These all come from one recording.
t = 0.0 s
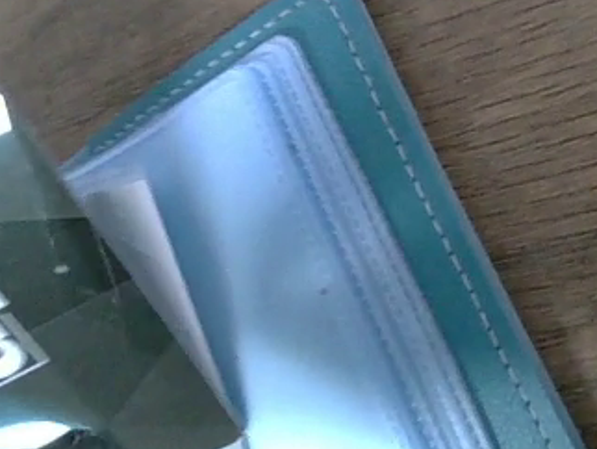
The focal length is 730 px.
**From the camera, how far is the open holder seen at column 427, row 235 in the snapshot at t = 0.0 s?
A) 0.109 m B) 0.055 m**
A

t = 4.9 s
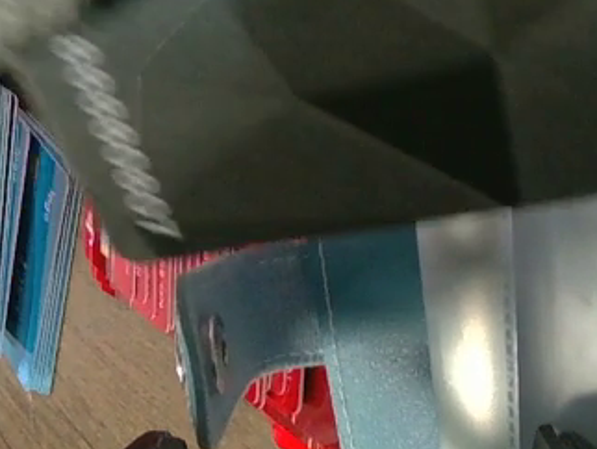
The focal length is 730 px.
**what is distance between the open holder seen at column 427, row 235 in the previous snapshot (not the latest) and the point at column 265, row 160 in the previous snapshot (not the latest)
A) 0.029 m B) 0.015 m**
A

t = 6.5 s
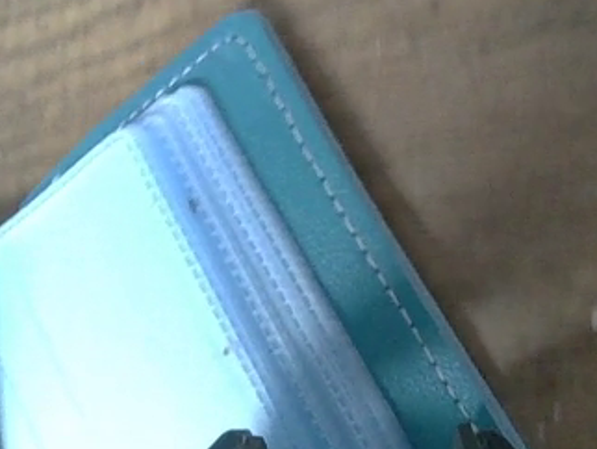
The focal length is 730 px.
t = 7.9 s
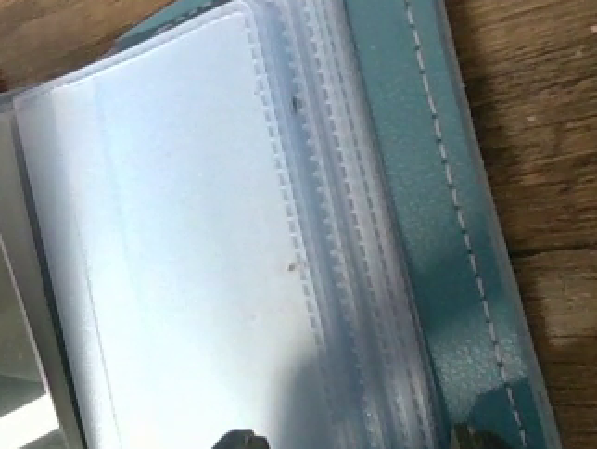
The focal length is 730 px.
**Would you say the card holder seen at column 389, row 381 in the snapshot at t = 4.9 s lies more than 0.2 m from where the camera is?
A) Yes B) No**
B

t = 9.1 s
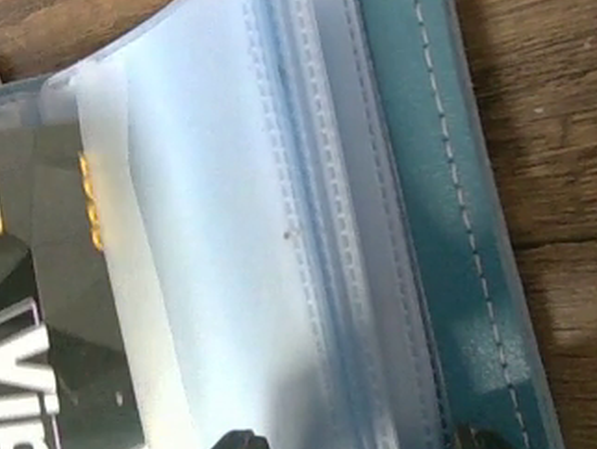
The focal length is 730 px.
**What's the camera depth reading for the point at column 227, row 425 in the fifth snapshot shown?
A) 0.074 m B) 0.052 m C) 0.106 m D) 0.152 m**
C

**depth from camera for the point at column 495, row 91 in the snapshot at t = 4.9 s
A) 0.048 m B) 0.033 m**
A

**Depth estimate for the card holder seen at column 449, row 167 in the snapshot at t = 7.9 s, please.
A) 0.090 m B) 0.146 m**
A

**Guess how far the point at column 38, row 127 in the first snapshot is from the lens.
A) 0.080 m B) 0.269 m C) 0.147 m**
C

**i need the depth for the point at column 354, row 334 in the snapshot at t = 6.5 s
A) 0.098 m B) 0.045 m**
A

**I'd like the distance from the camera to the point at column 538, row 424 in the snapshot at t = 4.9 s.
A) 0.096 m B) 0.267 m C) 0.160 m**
A

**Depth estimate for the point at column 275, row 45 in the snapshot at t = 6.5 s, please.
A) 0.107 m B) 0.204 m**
A

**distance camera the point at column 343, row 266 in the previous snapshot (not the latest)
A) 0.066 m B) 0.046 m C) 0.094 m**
C

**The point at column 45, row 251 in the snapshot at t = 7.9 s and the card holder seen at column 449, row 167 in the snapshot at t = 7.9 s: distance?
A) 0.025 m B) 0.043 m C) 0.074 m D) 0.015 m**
C

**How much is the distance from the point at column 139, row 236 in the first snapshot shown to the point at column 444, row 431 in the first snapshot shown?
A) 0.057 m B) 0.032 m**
A

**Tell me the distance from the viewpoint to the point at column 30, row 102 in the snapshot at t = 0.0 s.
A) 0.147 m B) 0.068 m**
A

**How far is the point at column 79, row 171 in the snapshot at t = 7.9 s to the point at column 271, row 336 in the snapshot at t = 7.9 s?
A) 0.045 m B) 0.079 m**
A

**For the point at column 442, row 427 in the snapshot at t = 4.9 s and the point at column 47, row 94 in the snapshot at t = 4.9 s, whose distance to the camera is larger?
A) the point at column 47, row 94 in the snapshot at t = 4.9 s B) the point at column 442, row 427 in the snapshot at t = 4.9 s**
B

